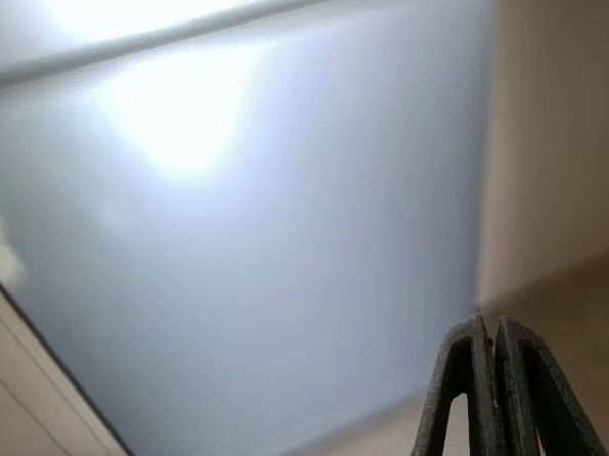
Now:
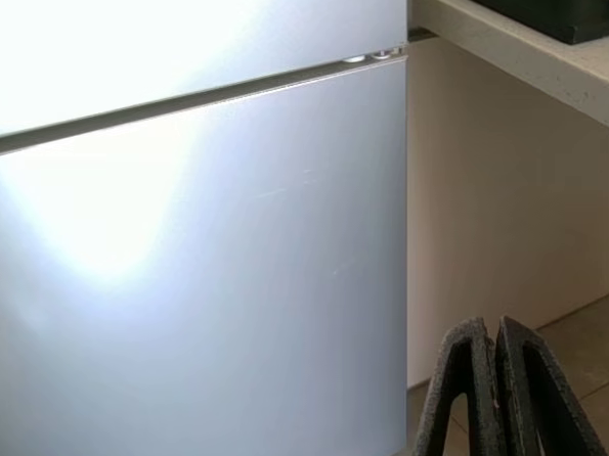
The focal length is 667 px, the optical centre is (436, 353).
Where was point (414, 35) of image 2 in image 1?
out of view
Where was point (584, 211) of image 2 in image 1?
out of view
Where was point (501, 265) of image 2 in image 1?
[581, 185]
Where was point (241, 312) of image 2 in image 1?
[311, 232]
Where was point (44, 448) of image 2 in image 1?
[125, 358]
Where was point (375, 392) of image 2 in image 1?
[442, 313]
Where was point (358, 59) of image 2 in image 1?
out of view
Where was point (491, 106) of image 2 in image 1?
[585, 12]
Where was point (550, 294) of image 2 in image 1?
out of view
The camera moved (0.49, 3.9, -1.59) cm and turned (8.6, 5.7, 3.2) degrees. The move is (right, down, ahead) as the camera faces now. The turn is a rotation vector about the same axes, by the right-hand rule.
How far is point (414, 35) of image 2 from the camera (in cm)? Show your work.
Match in image 1: out of view, so can't triangulate
Depth by eye ≈ 87.4 cm
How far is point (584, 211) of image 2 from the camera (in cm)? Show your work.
Match in image 1: out of view, so can't triangulate
Depth by eye ≈ 133.2 cm
